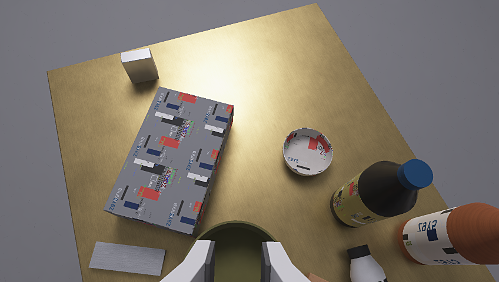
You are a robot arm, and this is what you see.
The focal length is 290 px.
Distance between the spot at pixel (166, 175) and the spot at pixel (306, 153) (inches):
9
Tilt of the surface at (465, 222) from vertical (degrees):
29
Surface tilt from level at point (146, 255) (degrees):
0
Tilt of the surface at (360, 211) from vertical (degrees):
0
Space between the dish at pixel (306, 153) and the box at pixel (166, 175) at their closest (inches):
4
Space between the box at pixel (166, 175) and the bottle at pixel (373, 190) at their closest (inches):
7
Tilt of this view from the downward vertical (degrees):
23
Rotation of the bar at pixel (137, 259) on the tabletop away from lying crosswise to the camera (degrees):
6
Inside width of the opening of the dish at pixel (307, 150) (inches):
3
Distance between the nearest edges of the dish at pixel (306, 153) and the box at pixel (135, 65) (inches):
10
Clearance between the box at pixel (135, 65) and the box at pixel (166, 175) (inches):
2
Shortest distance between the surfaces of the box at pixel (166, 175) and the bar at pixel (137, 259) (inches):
1
